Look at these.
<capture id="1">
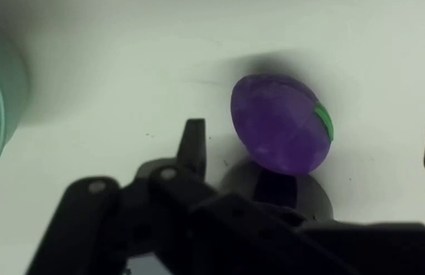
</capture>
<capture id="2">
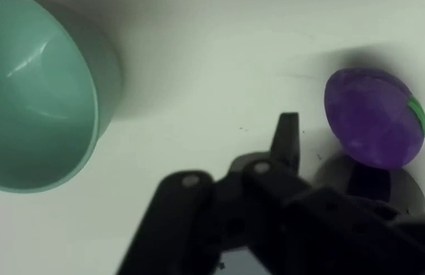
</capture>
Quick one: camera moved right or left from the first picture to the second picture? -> Left.
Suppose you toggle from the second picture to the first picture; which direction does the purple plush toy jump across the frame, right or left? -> Left.
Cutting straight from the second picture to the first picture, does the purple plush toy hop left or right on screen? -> Left.
